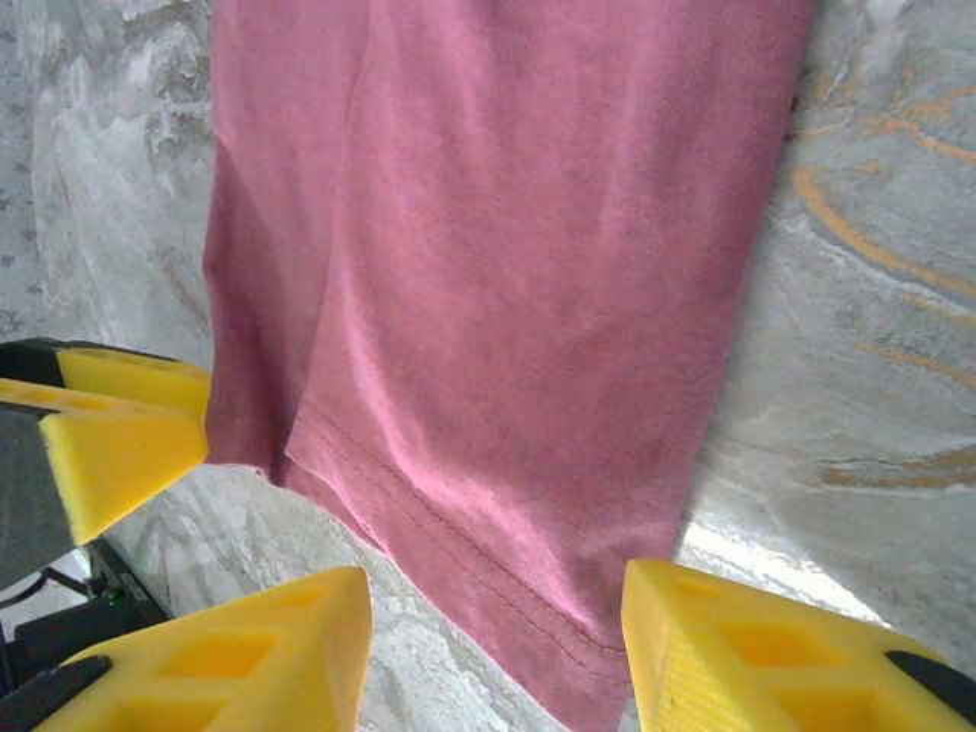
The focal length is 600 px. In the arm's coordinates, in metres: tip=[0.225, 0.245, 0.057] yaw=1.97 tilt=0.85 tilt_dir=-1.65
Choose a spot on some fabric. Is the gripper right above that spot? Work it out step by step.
Fabric: at (485, 209)
Spot straight below the gripper: (623, 531)
Offset right in the picture ≈ -0.034 m
Offset up in the picture ≈ 0.068 m
Picture right, in the arm's axes = (cos(yaw), sin(yaw)) = (cos(1.97), sin(1.97)) = (-0.389, 0.921)
Picture up, in the arm's axes = (-sin(yaw), cos(yaw)) = (-0.921, -0.389)
Move = offset right × picture right + offset up × picture up = -0.034 × (-0.389, 0.921) + 0.068 × (-0.921, -0.389) = (-0.049, -0.058) m
Goal = tip + move = (0.225, 0.245) + (-0.049, -0.058) = (0.176, 0.187) m
Length of the move = √((-0.049)² + (-0.058)²) = 0.076 m
Lined up (within 0.02 m)? 0.076 ≥ 0.02, so no
